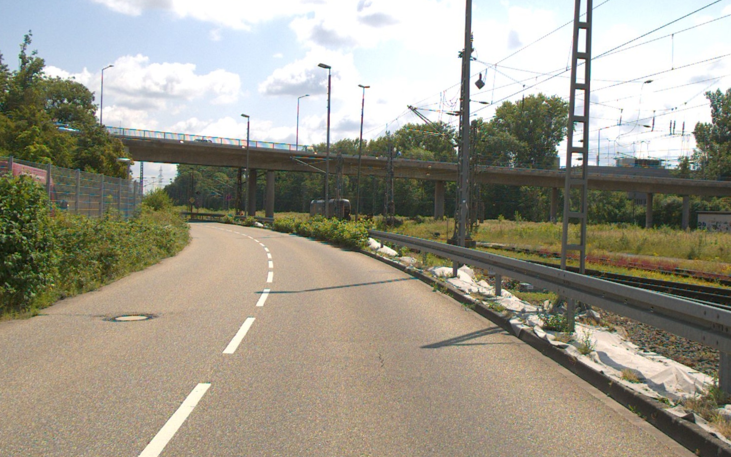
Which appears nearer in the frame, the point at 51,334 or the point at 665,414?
the point at 665,414

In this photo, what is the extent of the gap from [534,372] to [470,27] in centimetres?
1465

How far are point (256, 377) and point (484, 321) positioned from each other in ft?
15.6

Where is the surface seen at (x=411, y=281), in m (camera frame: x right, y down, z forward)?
(1.02, 1.12, 17.60)

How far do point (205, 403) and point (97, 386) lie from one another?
1.16 m

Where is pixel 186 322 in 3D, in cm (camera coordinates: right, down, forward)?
(-248, 124, 1116)

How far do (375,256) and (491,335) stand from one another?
1746 cm

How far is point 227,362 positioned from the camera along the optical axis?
8.25 m

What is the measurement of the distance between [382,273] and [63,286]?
803 centimetres

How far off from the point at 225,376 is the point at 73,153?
2745 inches

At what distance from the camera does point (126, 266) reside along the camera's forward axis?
1953 cm

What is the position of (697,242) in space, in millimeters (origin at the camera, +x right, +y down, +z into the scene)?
(17992, 706, 42997)

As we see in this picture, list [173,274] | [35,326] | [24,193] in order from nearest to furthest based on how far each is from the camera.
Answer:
[35,326], [24,193], [173,274]

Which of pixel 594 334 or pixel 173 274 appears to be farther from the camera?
pixel 173 274

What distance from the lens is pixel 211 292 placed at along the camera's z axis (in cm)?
1520

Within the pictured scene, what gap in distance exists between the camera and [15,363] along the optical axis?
8139 millimetres

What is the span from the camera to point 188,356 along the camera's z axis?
334 inches

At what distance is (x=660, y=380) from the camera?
6.84 meters

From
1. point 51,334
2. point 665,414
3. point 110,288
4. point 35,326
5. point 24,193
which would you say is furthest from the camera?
point 110,288

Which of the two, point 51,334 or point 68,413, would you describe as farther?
point 51,334

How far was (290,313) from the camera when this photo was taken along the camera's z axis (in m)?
12.1

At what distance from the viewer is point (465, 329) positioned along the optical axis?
34.7ft

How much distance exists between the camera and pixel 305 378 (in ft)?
24.2
